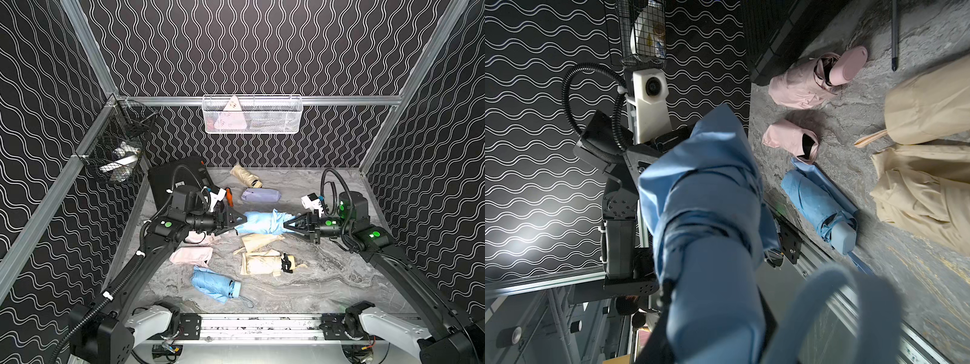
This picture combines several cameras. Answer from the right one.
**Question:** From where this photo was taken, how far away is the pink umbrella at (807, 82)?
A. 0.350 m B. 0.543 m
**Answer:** A

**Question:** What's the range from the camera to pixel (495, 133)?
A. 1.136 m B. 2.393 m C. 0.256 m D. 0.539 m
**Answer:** D

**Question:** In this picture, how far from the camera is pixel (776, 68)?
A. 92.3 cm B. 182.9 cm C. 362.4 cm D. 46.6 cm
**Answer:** D

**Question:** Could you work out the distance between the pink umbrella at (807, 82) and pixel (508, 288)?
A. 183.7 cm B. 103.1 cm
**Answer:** B

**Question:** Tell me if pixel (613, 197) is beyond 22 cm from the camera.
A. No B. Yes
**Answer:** B

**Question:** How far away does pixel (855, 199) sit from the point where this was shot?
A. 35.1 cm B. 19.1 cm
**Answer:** A

